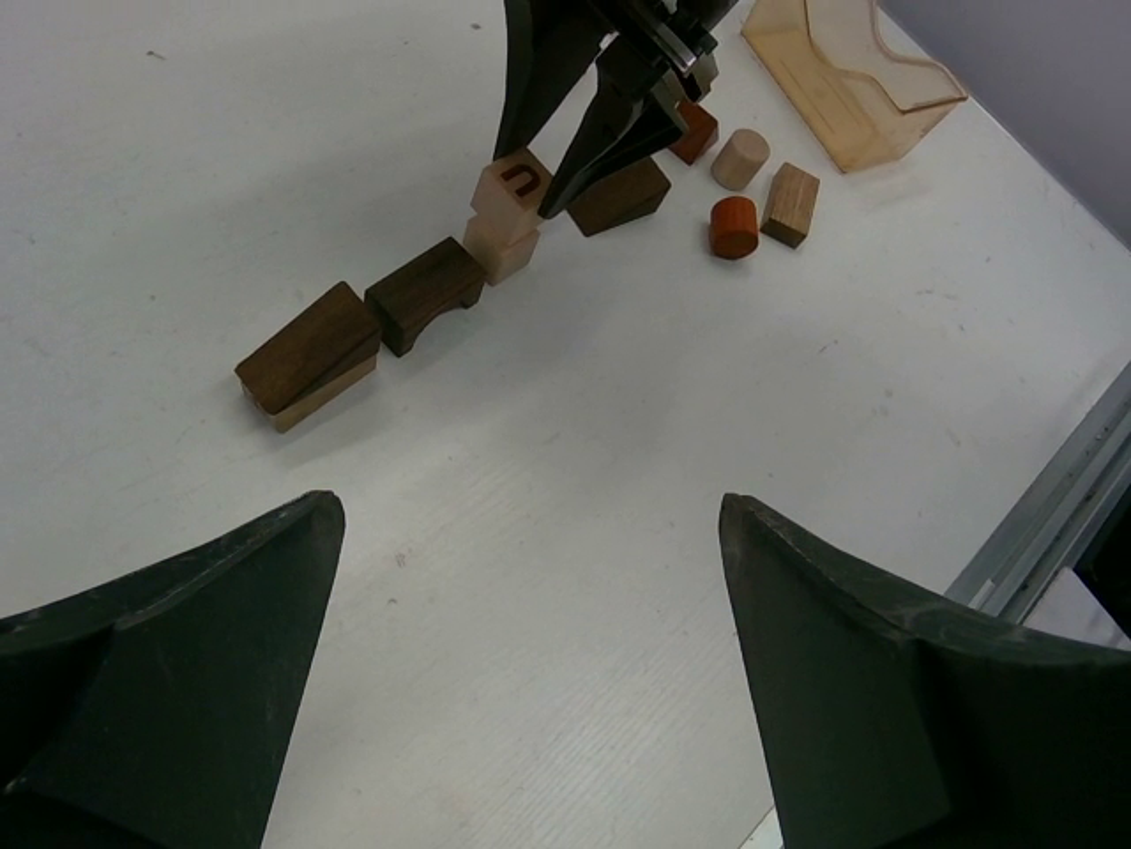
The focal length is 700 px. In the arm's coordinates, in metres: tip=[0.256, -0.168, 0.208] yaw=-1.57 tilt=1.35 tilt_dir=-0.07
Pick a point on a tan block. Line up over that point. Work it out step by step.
Tan block: pixel (513, 186)
Spot straight below the gripper: (425, 646)
Gap right in the picture ≈ 0.015 m
Gap up in the picture ≈ 0.204 m
Picture right, in the arm's axes = (cos(yaw), sin(yaw)) = (cos(-1.57), sin(-1.57)) = (0.001, -1.000)
Picture up, in the arm's axes = (-sin(yaw), cos(yaw)) = (1.000, 0.001)
Move = gap right * picture right + gap up * picture up = 0.015 * (0.001, -1.000) + 0.204 * (1.000, 0.001) = (0.204, -0.015) m
Target = tip + move = (0.256, -0.168) + (0.204, -0.015) = (0.460, -0.183) m
Distance to move = sqrt(0.204^2 + (-0.015)^2) = 0.205 m
Lined up already (within 0.02 m)? 0.205 >= 0.02, so no
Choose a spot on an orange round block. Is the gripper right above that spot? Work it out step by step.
Orange round block: pixel (736, 213)
Spot straight below the gripper: (425, 646)
Gap right in the picture ≈ 0.170 m
Gap up in the picture ≈ 0.270 m
Picture right, in the arm's axes = (cos(yaw), sin(yaw)) = (cos(-1.57), sin(-1.57)) = (0.001, -1.000)
Picture up, in the arm's axes = (-sin(yaw), cos(yaw)) = (1.000, 0.001)
Move = gap right * picture right + gap up * picture up = 0.170 * (0.001, -1.000) + 0.270 * (1.000, 0.001) = (0.270, -0.170) m
Target = tip + move = (0.256, -0.168) + (0.270, -0.170) = (0.526, -0.338) m
Distance to move = sqrt(0.270^2 + (-0.170)^2) = 0.319 m
Lined up (within 0.02 m)? 0.319 >= 0.02, so no
